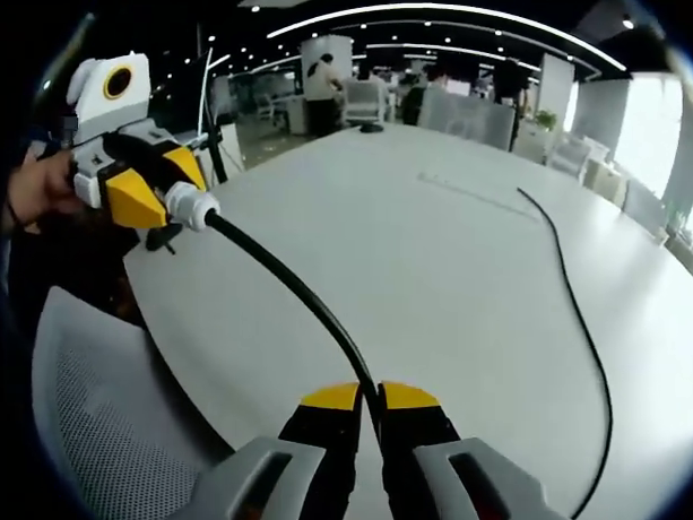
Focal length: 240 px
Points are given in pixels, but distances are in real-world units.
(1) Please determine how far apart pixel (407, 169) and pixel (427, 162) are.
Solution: 95mm
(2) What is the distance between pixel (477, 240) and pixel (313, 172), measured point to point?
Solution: 404mm
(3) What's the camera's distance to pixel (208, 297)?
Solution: 279mm
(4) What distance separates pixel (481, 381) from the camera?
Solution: 182mm
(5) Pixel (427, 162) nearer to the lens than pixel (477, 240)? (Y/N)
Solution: N
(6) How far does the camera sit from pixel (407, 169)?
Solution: 555mm
